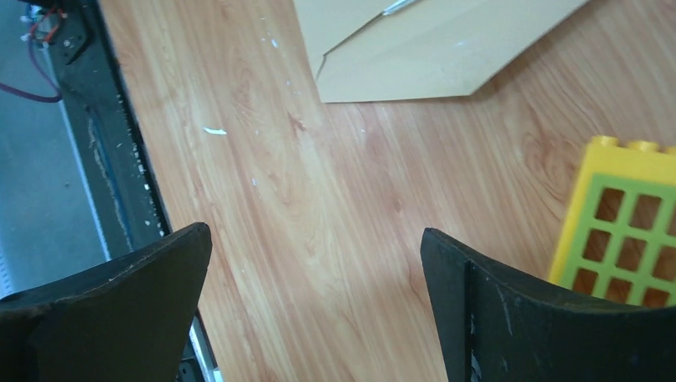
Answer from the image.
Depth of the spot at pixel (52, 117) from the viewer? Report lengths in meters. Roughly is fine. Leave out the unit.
0.51
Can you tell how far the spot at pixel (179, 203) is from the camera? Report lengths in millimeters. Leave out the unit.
393
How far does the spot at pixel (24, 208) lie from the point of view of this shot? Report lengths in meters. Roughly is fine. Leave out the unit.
0.58
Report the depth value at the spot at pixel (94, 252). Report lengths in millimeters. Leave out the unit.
484
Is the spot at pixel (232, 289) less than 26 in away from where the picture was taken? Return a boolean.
true
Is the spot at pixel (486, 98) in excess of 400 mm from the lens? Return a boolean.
false
